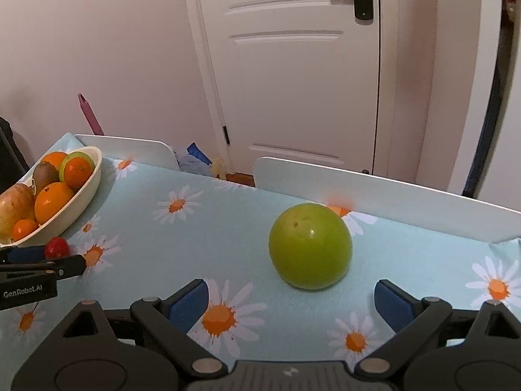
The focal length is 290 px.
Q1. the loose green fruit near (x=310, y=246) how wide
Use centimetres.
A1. Around 5.1 cm.

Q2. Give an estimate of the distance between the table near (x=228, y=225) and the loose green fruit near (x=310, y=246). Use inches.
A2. Around 4.0 in.

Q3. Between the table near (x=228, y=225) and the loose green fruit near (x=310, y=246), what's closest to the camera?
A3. The loose green fruit.

